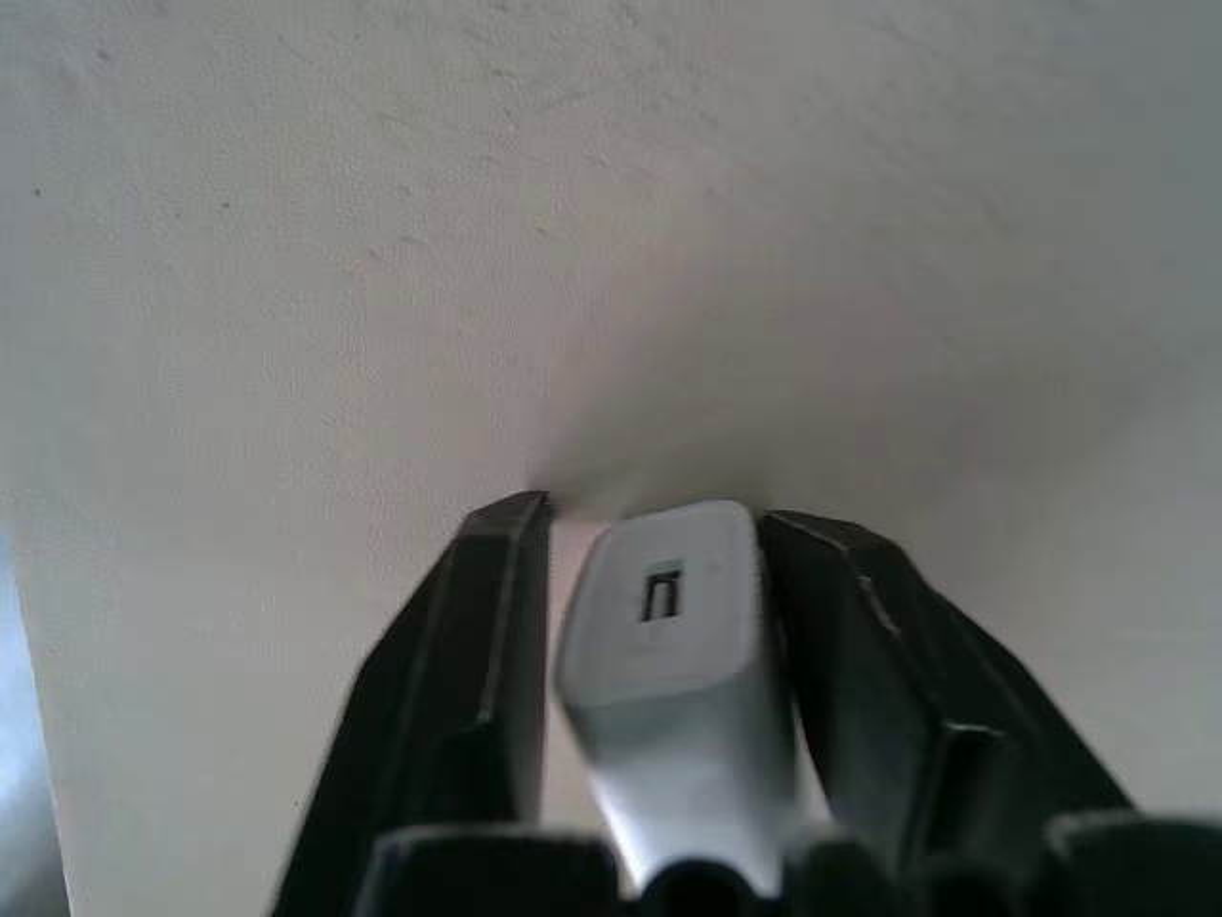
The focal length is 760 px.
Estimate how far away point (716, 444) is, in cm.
9.9
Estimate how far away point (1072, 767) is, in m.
0.061
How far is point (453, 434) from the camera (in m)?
0.101
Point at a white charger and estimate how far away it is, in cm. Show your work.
Position in the image: (671, 660)
Edge pixels: (573, 732), (789, 686)
Apparent size = √((789 − 573)² + (732 − 686)²) = 221 px
Physical size ≈ 2.5 cm
Depth = focal length × physical size ÷ apparent size = 760 × 2.5 ÷ 221 = 8.6 cm
